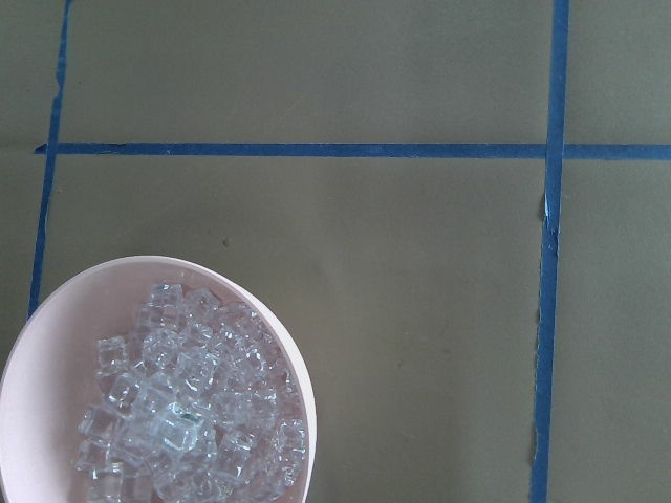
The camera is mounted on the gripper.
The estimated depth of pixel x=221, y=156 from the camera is 0.39 metres.
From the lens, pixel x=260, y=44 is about 0.38 metres away.
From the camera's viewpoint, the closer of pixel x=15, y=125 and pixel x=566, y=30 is pixel x=566, y=30.
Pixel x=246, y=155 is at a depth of 0.38 metres.
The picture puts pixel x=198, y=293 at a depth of 0.33 metres.
